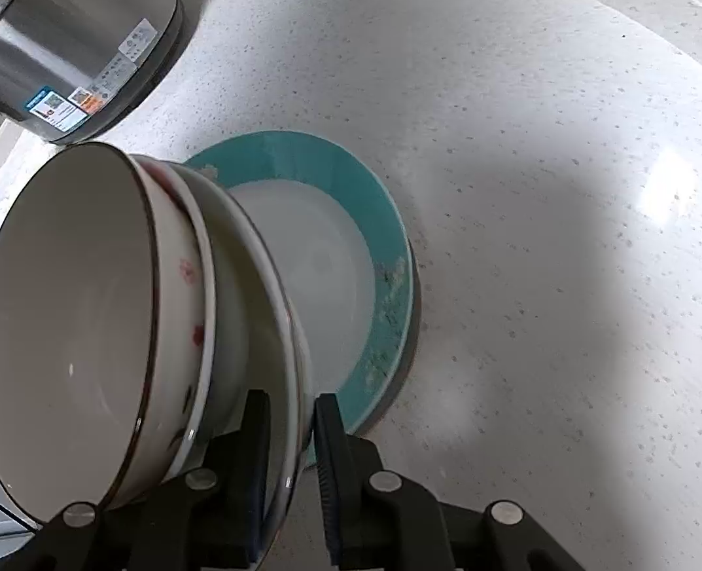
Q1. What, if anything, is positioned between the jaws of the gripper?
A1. The rim of a stacked dish.

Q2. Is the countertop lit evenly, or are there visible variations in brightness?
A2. Unevenly, with shadows and a bright reflection.

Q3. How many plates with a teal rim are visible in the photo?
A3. One.

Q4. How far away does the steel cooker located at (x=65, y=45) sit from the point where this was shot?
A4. Depth: 253 millimeters.

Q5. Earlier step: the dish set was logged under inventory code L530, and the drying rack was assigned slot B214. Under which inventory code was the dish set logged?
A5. The dish set was logged under inventory code L530.

